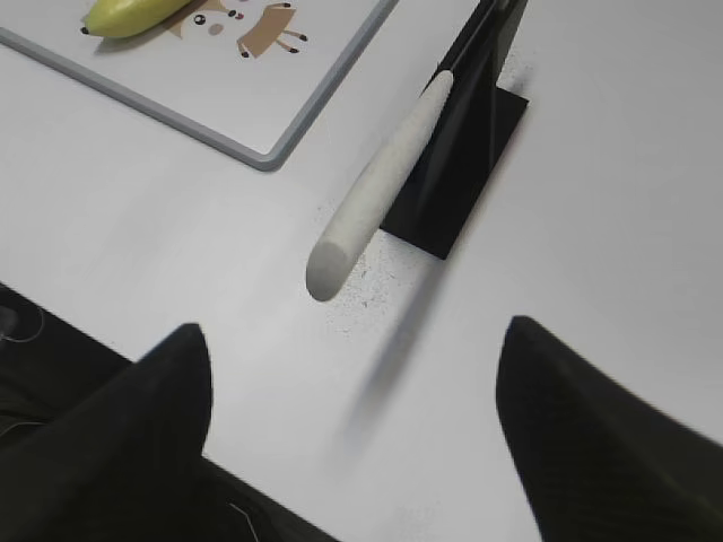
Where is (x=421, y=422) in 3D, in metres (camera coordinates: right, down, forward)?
(0.036, 0.106, 0.341)

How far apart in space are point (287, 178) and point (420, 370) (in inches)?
6.61

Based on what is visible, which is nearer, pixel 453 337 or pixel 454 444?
pixel 454 444

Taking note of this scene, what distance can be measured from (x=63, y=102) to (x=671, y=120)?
47.0 centimetres

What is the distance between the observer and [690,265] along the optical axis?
1.272ft

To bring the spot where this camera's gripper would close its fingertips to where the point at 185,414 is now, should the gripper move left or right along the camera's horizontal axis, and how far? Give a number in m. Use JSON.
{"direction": "left", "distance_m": 0.032}

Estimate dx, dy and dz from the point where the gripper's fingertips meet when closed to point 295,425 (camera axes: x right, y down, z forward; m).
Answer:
(-0.040, 0.081, 0.217)

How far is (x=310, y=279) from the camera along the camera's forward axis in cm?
24.2

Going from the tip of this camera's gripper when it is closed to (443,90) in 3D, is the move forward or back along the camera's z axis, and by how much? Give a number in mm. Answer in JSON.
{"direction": "forward", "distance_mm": 147}

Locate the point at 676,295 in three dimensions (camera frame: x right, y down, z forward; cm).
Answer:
(21.2, 3.1, 37.9)

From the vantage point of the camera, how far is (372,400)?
1.133 ft

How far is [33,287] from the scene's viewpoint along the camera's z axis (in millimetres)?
367

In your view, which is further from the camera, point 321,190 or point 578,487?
point 321,190

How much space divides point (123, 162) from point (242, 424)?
21.0 cm

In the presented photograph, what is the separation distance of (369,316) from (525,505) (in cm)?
14.4

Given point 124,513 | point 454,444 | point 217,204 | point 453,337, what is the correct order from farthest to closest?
point 217,204 > point 453,337 > point 454,444 > point 124,513

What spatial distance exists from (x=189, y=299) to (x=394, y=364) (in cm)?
14.2

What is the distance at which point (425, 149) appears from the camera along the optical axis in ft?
0.945

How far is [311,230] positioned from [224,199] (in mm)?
67

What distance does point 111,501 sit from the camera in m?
0.075

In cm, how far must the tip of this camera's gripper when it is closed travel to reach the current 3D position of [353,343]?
24.1

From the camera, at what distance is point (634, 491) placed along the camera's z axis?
0.225ft

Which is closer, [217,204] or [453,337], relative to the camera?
[453,337]

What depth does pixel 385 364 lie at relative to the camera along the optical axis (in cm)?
35.5

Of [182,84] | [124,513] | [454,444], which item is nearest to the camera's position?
[124,513]

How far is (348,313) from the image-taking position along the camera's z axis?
36.7cm

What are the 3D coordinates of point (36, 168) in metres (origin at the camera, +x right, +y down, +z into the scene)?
(-0.235, -0.058, 0.402)
